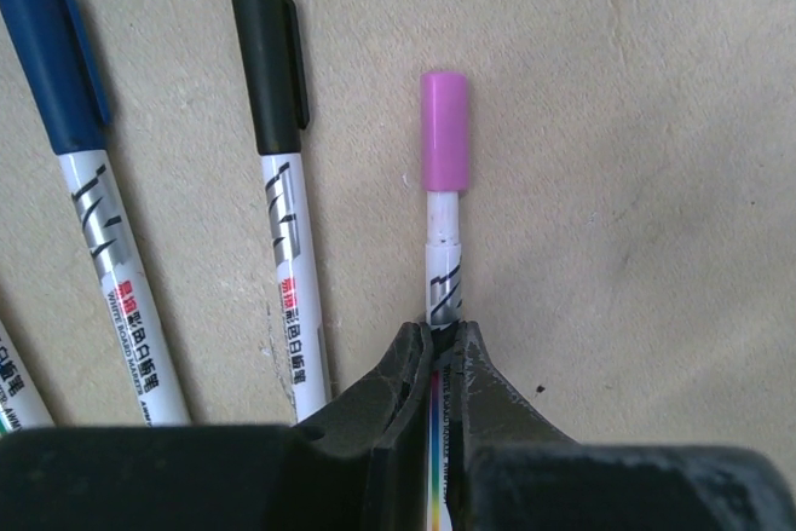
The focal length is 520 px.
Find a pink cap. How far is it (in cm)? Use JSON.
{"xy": [442, 84], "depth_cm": 13.0}
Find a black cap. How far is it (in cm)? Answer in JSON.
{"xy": [264, 10], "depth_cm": 12.3}
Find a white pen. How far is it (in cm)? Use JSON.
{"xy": [36, 1], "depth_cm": 11.8}
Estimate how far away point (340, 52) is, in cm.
13.7
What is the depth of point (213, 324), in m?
0.146
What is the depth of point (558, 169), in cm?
15.0
